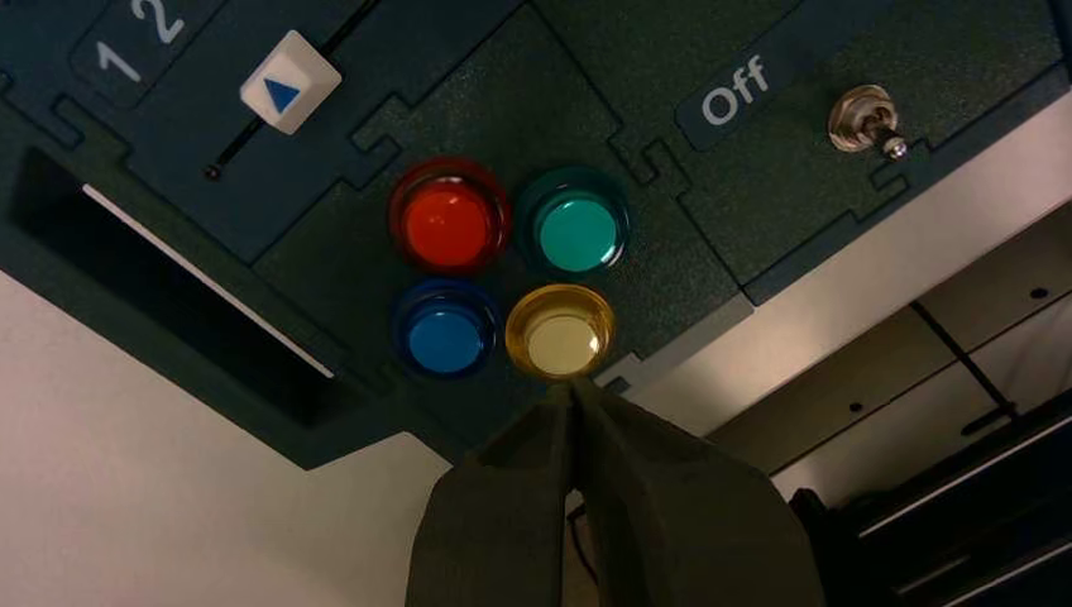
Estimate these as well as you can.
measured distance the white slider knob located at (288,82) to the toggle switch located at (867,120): 14 centimetres
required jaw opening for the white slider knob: 2 centimetres
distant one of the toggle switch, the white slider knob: the toggle switch
